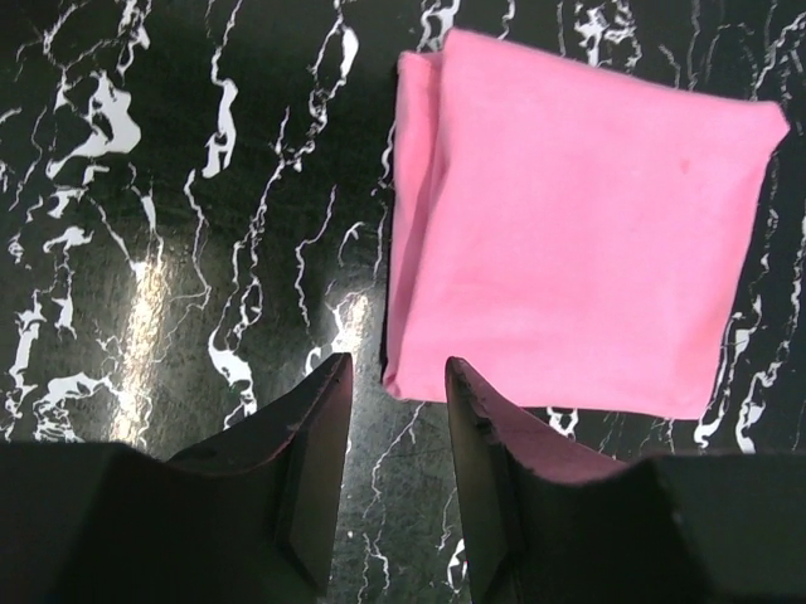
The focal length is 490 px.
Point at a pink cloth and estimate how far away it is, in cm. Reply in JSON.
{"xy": [574, 210], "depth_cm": 28.7}
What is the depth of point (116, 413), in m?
0.262
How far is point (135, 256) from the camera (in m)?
0.257
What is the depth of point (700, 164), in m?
0.302
